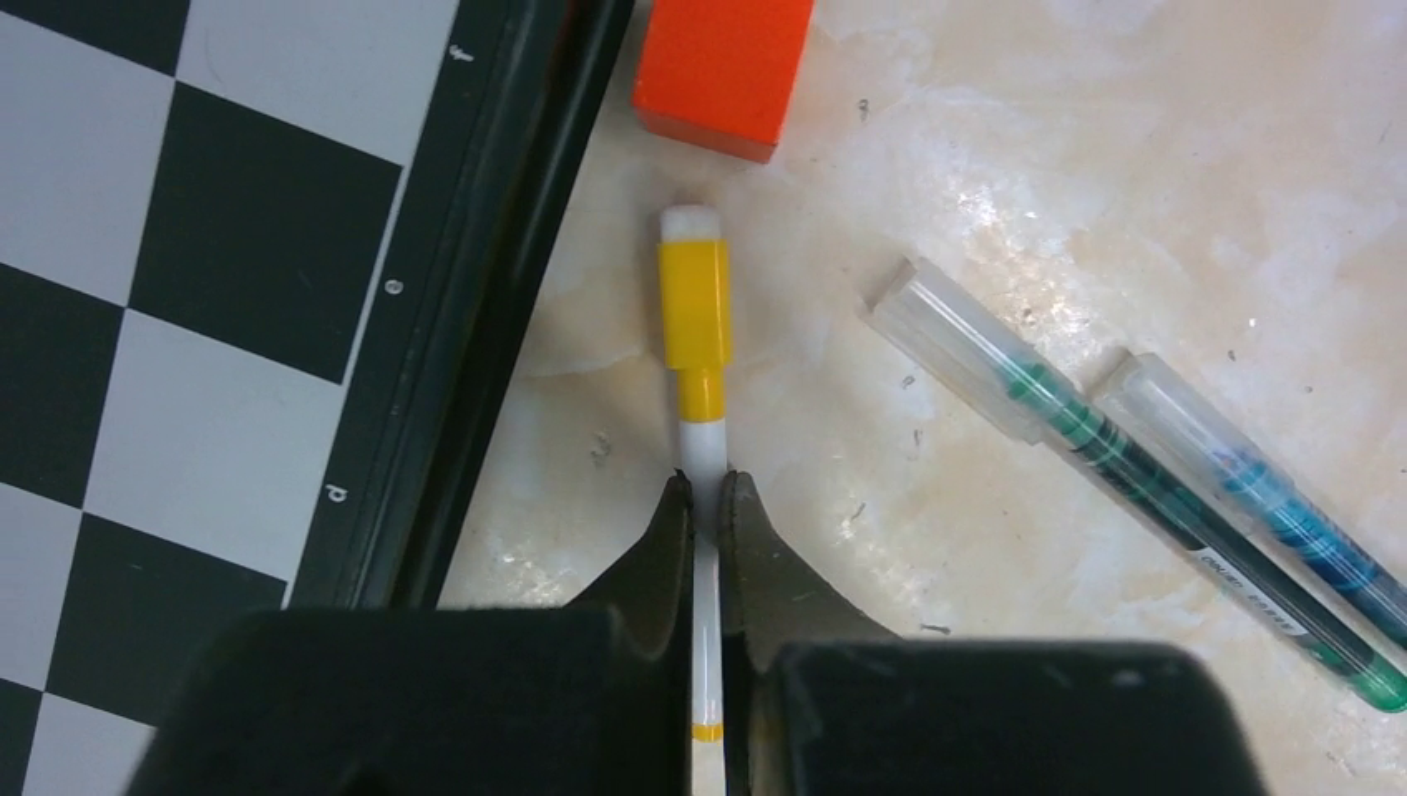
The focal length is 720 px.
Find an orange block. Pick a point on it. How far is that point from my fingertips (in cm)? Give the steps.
Where the fingertips would meet: at (715, 491), depth ≈ 14.9 cm
Orange block: at (725, 65), depth ≈ 11.3 cm
Ahead = object depth - fingertip depth = 11.3 - 14.9 = -3.6 cm
Right of the fingertips ≈ 0.2 cm
Down from the fingertips ≈ -7.2 cm
Distance = sqrt(ahead^2 + right^2 + down^2) = sqrt((-3.6)^2 + 0.2^2 + (-7.2)^2) = 8.1 cm
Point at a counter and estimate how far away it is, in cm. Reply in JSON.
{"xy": [1029, 150], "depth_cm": 13.9}
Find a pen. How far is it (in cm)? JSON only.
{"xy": [704, 446], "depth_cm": 14.1}
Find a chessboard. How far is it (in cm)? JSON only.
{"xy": [199, 249], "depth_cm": 10.8}
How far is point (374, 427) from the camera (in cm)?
11.4
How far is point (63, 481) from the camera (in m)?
0.116
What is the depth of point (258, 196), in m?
0.106
